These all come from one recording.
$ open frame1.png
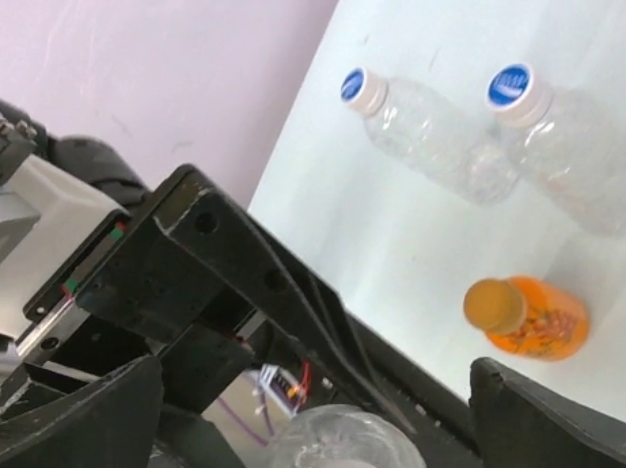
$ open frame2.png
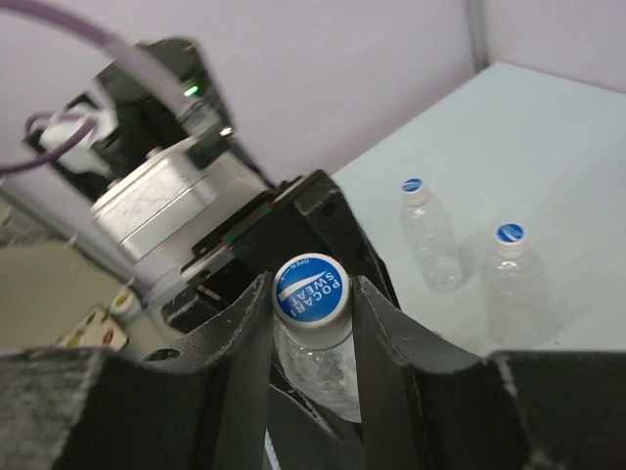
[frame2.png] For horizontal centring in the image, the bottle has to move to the left.
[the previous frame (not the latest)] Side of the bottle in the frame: right.
